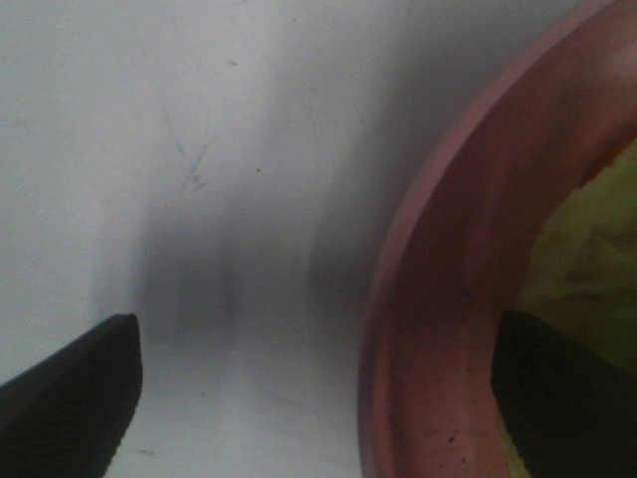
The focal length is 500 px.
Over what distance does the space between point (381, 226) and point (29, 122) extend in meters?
0.095

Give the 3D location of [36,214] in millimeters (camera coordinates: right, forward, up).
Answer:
(-73, 130, 1)

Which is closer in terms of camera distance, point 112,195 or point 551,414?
point 551,414

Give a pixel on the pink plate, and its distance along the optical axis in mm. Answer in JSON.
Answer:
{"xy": [437, 299], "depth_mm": 130}

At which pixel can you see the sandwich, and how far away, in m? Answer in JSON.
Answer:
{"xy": [587, 250], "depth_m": 0.119}

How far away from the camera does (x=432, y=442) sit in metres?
0.138

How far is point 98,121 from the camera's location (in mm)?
127

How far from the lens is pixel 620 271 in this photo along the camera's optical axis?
11.5 centimetres

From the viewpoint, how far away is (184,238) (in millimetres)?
135

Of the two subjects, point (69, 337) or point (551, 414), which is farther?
point (69, 337)

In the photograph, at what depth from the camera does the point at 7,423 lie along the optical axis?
0.236 ft

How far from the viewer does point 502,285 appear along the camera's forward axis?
0.128 m

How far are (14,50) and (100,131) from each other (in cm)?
2.7

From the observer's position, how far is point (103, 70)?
0.125 m

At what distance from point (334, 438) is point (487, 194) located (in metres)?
0.085

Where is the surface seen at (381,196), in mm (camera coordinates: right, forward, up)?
(17, 137, 6)

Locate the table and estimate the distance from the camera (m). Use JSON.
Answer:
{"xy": [199, 148], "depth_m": 0.130}

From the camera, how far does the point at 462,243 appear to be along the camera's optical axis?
12.7 cm

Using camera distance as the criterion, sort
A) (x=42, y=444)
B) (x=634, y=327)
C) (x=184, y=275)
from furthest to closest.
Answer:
(x=184, y=275) → (x=634, y=327) → (x=42, y=444)

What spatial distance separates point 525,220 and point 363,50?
0.195 feet
